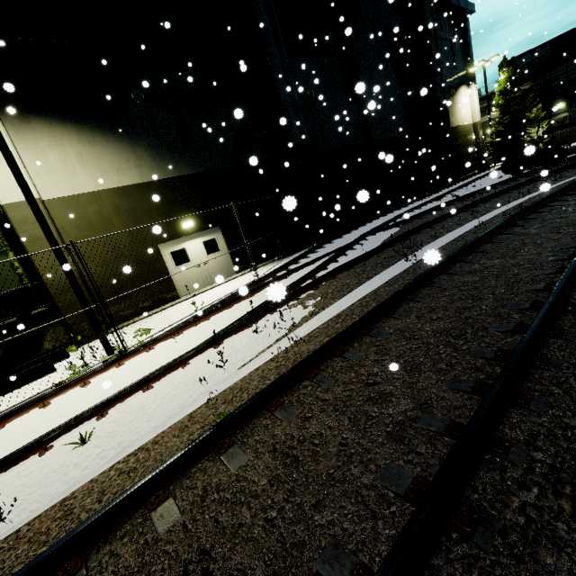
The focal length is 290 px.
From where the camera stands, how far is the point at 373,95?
20797 mm

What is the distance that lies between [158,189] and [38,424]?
9734 millimetres

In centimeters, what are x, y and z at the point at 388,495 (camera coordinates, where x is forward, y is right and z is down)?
(215, 75, 155)

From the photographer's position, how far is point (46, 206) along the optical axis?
992cm

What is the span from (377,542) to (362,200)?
10.7 feet

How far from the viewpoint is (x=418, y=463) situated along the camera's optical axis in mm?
2305

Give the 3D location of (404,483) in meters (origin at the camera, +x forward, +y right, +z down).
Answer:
(2.15, 0.87, 1.46)

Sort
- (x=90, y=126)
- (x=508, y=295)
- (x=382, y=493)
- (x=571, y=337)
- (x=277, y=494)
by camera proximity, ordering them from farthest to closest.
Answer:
(x=90, y=126) → (x=508, y=295) → (x=571, y=337) → (x=277, y=494) → (x=382, y=493)

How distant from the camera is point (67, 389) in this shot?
5965 millimetres

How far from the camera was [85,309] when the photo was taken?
7168 mm

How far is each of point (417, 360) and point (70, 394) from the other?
21.4 feet

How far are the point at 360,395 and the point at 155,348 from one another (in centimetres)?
538

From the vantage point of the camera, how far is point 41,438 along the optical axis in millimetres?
4105

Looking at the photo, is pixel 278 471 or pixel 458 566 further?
pixel 278 471

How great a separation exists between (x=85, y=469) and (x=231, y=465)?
215 cm

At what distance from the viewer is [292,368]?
3.82 meters

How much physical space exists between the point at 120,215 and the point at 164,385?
354 inches

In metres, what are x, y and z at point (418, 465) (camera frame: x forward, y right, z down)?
(2.29, 1.04, 1.42)

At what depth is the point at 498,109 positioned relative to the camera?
1164 inches

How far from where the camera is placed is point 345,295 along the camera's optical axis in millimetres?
6848

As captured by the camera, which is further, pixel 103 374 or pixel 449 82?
pixel 449 82

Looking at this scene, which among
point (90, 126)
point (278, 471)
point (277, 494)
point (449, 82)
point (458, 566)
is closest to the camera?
point (458, 566)

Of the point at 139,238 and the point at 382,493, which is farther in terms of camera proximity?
the point at 139,238
